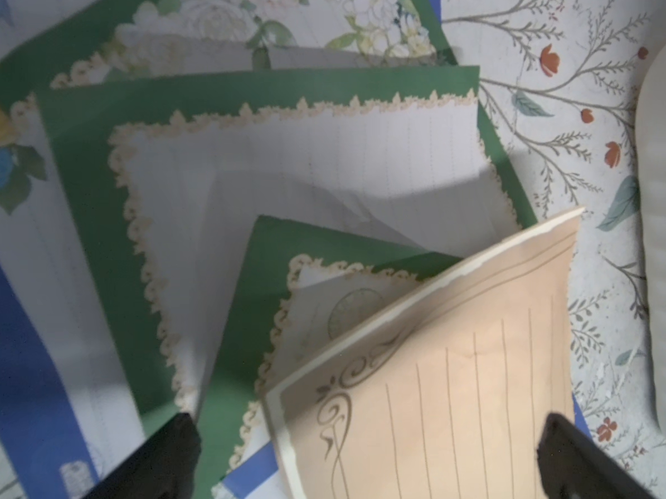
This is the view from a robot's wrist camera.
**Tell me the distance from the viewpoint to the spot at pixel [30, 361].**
The depth is 11.2 cm.

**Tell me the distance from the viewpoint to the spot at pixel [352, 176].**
The depth is 12.1 cm.

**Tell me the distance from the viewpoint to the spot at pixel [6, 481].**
The depth is 12.0 cm.

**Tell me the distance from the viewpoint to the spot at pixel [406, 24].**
The depth is 11.8 cm.

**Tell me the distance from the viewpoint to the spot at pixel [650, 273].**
The depth is 17.2 cm.

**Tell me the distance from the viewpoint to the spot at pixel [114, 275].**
The depth is 9.6 cm.

